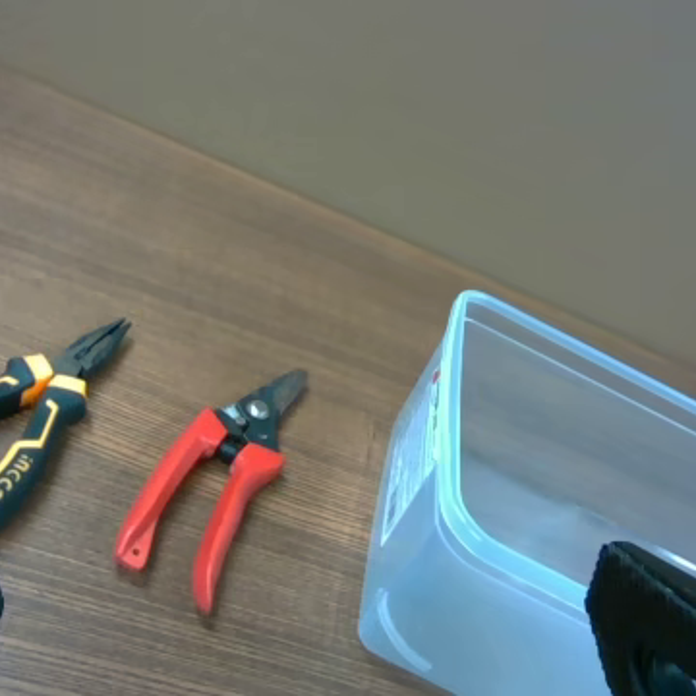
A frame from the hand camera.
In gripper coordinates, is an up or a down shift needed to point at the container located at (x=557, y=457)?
down
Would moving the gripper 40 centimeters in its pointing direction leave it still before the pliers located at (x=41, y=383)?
no
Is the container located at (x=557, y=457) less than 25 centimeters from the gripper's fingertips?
no
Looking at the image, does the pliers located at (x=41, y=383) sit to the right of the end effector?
no
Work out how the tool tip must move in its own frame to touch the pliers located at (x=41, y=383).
left 11.9 centimeters, then down 6.9 centimeters, then forward 18.2 centimeters
